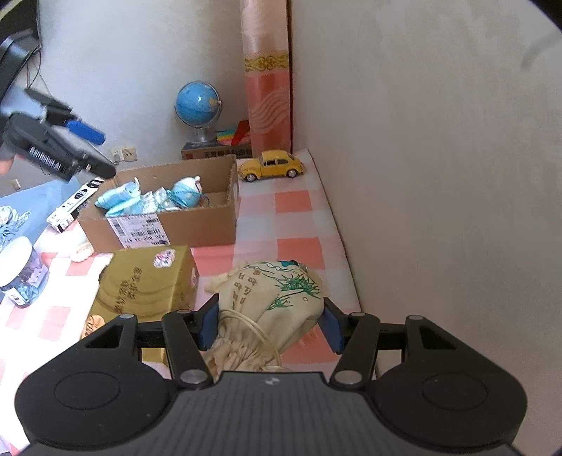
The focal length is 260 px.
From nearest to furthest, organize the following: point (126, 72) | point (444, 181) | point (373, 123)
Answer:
1. point (444, 181)
2. point (373, 123)
3. point (126, 72)

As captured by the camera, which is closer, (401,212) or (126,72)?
(401,212)

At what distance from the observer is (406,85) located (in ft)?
0.451

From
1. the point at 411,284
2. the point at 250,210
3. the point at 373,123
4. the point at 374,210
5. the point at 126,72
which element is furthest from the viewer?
the point at 126,72

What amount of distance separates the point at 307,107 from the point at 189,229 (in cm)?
40.9

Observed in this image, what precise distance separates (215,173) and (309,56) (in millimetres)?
322

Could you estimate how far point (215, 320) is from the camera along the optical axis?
0.120 m

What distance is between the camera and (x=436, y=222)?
0.132 m

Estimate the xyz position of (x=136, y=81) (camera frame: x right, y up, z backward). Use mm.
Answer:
(-678, 788, -990)

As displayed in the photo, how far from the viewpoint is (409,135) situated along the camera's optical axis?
0.495 ft

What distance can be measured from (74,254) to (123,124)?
1149mm

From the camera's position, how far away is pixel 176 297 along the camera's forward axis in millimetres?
214

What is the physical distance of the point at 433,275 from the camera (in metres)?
0.136

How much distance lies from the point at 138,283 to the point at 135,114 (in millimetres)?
1271

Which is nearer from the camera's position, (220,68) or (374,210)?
(374,210)

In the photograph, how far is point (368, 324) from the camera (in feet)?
0.303

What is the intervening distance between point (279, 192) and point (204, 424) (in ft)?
1.299

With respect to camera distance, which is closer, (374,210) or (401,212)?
(401,212)

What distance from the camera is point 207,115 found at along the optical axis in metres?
1.001

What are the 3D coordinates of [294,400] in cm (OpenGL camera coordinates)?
(0.5, -3.8, -5.4)

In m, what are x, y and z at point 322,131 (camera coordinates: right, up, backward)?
(0.084, 0.185, -0.413)

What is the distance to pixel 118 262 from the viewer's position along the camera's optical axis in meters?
0.242

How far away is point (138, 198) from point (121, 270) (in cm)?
15.3
